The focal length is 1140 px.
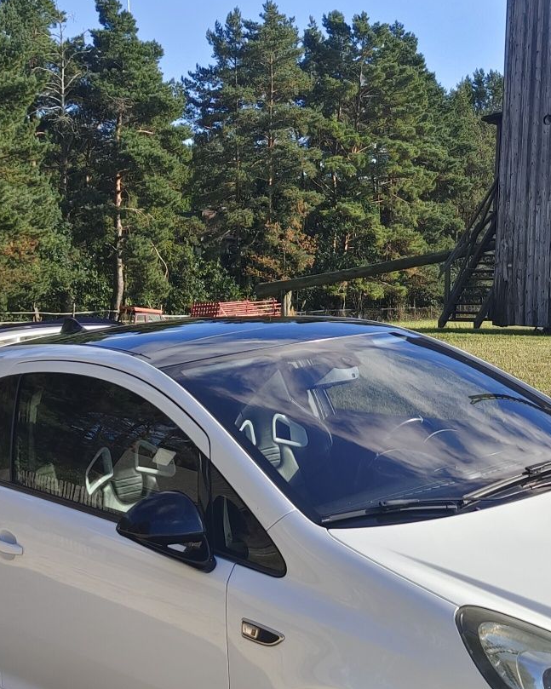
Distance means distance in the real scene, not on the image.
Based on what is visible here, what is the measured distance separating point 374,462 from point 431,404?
0.55 meters

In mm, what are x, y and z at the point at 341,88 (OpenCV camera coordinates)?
(3374, -13266, 58139)

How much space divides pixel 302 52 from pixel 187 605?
65.2 m

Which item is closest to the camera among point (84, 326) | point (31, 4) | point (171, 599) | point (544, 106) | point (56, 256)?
point (171, 599)

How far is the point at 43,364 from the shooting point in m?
4.41

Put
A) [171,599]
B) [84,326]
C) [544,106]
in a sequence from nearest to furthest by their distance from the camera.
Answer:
[171,599] → [84,326] → [544,106]

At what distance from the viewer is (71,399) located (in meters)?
4.21

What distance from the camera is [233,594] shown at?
332 centimetres

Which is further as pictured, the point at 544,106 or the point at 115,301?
the point at 115,301

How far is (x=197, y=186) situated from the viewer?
5793 cm

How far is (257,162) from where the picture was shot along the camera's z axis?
186ft

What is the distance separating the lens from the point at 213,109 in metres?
62.0

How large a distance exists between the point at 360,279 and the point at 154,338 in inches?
2028

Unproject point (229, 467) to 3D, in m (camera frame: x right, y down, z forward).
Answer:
(-0.13, 0.36, 3.51)

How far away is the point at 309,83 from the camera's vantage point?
193 ft

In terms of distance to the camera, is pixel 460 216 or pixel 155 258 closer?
pixel 155 258

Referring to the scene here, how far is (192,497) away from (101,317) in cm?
270

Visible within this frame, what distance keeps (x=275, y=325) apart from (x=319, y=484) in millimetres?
1264

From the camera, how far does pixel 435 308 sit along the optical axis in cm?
5700

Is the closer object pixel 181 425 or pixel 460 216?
pixel 181 425

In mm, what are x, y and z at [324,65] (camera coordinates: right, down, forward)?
(2578, -15038, 60234)

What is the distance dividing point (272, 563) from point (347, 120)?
57.9 m

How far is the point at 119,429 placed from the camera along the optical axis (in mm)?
3981
